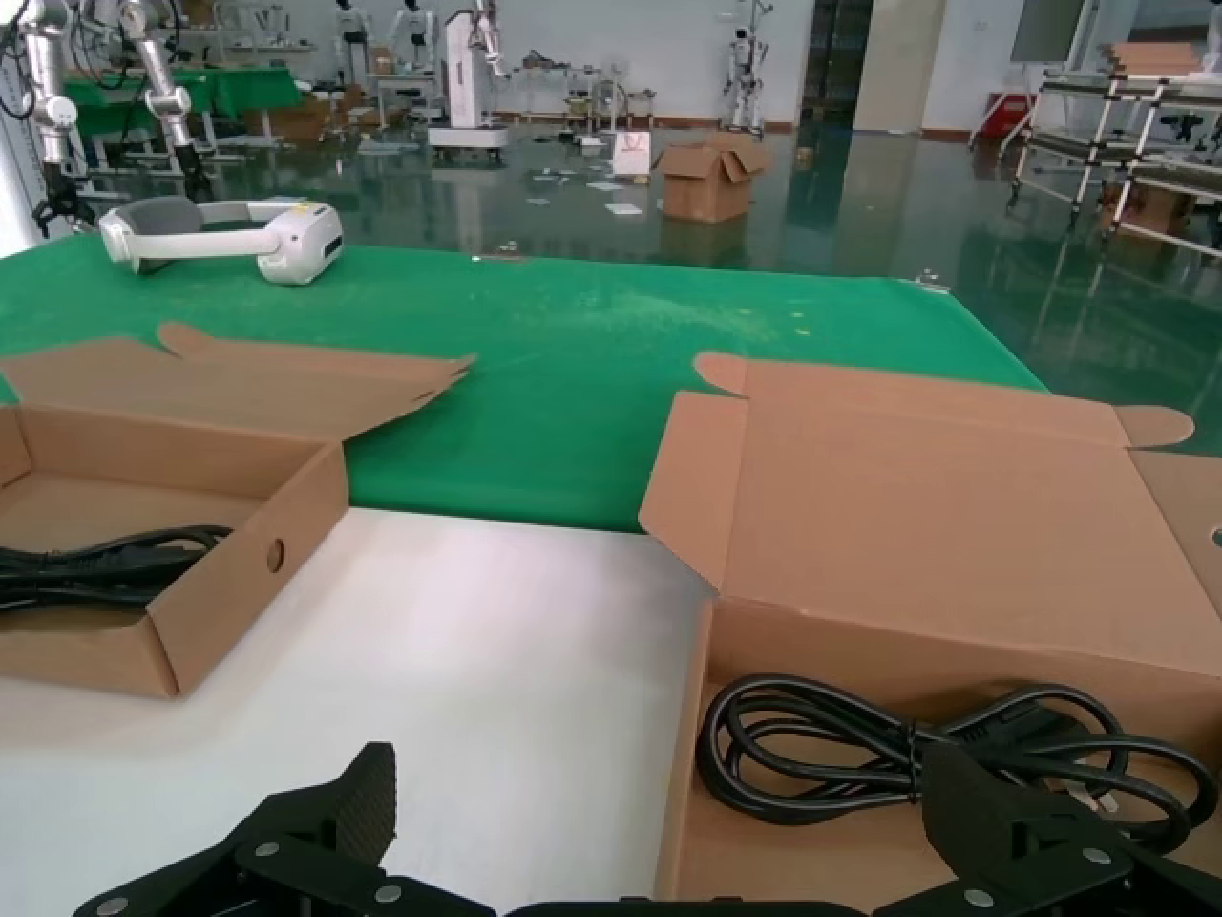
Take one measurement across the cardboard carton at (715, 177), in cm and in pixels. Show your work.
True size ≈ 38.4 cm
Edge pixels: (710, 137), (721, 221)
Apparent size = √((721 − 710)² + (221 − 137)²) = 85 px
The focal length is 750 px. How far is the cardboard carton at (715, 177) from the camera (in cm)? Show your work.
Depth = focal length × true size ÷ apparent size = 750 × 38.4 ÷ 85 = 338.8 cm
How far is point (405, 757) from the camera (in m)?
0.327
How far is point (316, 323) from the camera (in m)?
0.744
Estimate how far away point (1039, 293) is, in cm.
325.4
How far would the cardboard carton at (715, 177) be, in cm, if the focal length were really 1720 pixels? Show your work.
Depth = focal length × true size ÷ apparent size = 1720 × 38.4 ÷ 85 = 777.0 cm
